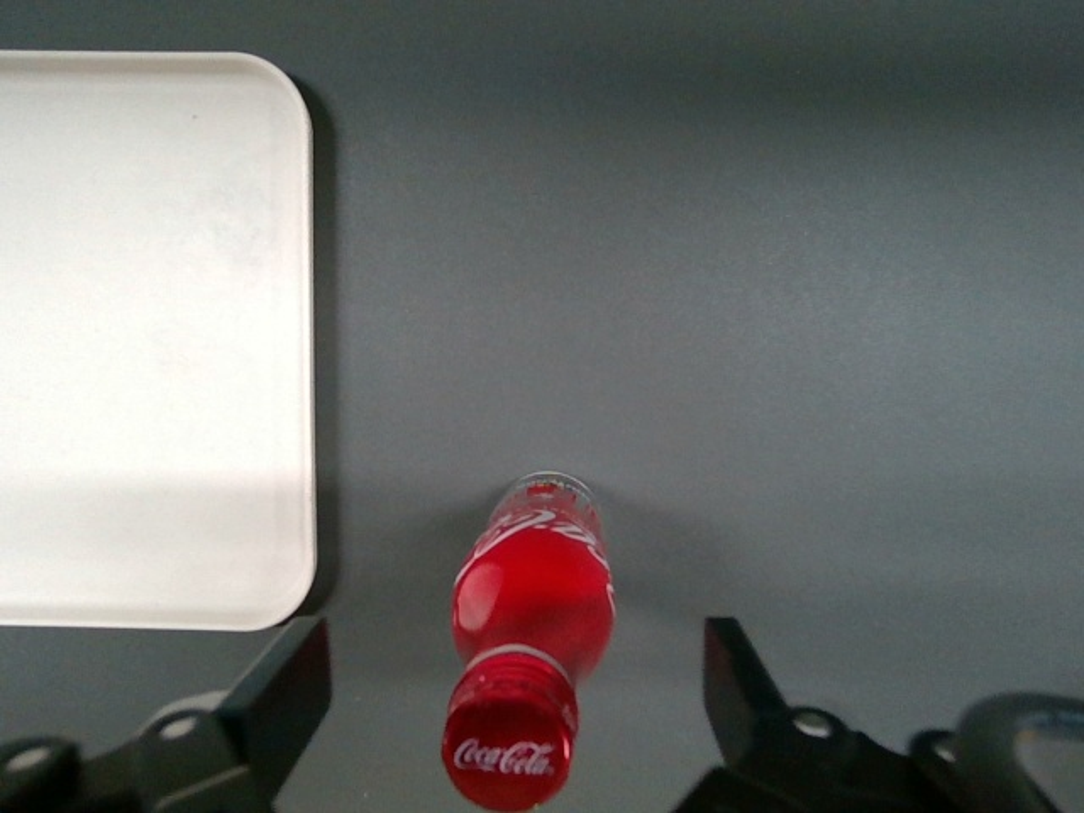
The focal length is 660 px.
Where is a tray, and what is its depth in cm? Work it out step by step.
Position in the image: (153, 337)
Edge pixels: (158, 53), (158, 629)
Size in pixels = 629 - 53 = 576 px
Real size ≈ 27.3 cm
Depth = focal length · real size / size in pixels = 660 · 27.3 / 576 = 31.3 cm
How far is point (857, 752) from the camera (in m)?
0.092
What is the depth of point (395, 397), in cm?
30.9
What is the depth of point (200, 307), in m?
0.307
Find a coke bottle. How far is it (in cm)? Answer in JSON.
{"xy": [529, 636], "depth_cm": 16.2}
